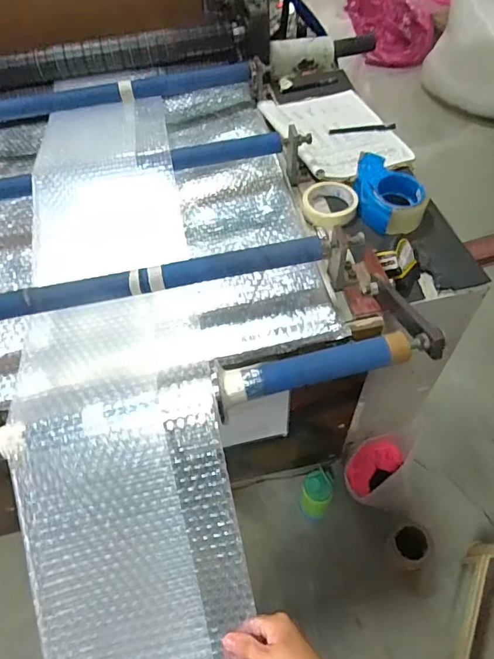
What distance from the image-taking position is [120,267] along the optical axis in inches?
26.87

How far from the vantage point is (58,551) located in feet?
1.63

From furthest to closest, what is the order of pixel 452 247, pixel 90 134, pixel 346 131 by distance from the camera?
pixel 346 131, pixel 90 134, pixel 452 247

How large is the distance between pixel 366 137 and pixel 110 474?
796mm

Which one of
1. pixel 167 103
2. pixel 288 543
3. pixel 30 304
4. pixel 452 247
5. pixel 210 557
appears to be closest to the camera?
pixel 210 557

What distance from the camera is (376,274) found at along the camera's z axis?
68.8 centimetres

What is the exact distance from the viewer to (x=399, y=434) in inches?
45.21

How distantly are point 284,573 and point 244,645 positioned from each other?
724mm

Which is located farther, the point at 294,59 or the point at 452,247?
the point at 294,59

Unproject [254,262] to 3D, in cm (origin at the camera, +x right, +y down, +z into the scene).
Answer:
(1.0, -9.6, 65.9)

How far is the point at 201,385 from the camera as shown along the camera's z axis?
0.53 meters

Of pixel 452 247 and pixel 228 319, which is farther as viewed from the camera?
pixel 452 247

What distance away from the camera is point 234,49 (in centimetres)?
105.2

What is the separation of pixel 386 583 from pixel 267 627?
0.81 meters

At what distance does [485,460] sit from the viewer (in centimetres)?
135.9

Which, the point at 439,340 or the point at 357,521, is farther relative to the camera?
the point at 357,521

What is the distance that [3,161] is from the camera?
3.212ft

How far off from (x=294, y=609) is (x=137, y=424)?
34.08 inches

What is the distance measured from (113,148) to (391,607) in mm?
1214

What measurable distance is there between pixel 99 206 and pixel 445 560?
116.1 centimetres

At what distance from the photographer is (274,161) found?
89.5 centimetres

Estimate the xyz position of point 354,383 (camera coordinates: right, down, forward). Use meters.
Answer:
(0.198, 0.099, 0.848)

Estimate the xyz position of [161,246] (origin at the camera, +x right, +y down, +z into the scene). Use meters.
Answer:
(-0.128, -0.125, 0.691)
